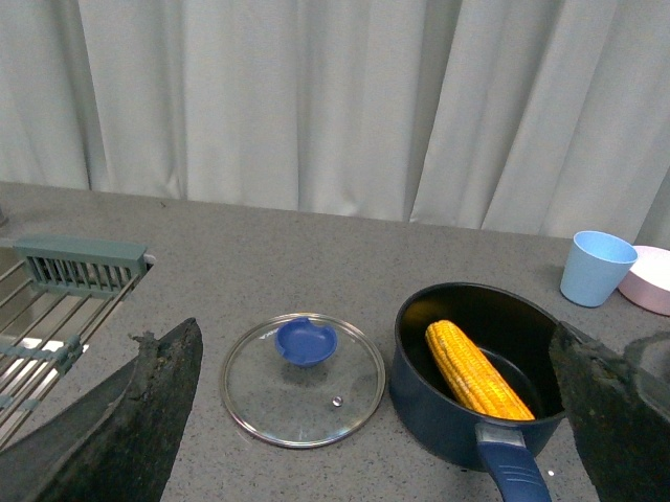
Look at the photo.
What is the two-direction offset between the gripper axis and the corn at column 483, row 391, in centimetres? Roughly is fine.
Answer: 12cm to the right, 21cm down
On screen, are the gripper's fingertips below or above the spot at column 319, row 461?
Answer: above
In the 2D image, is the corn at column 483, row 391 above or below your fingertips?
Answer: below
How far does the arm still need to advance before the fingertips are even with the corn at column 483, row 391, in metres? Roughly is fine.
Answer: around 0.17m
